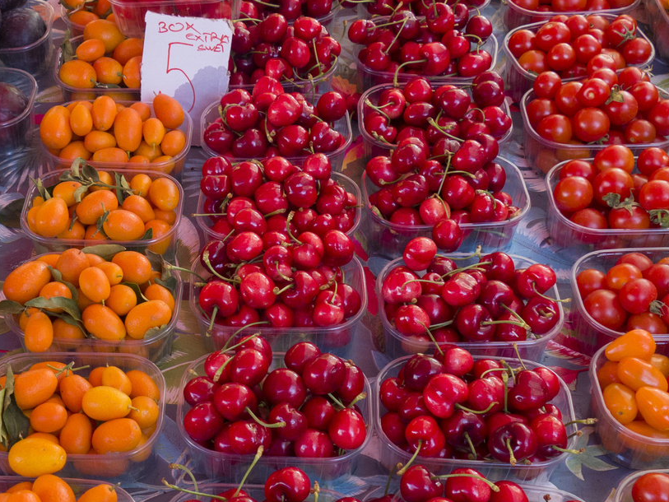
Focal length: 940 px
Operator: Length of the straight line joining the spot at (294, 402) and the white paper sign near (185, 62)? Tell me briefly.
Robot: Close to 35.2cm.
Operator: Which one's further back, the white paper sign near (185, 62) or the spot at (644, 383)? Tell me briefly.
Robot: The white paper sign near (185, 62).
Operator: What distance is the spot at (310, 309) from the camera at? Tell me briefly.
Robot: Close to 63.1cm.
Operator: For this image, determine the depth of the spot at (145, 159). Tell me briefly.
Robot: Approximately 74.4cm.
